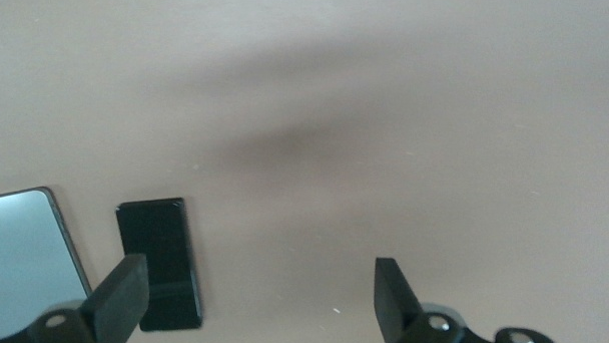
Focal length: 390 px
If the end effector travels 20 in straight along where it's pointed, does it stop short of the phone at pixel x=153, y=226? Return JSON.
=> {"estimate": false}
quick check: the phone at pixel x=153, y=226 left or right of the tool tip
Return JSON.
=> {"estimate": "left"}
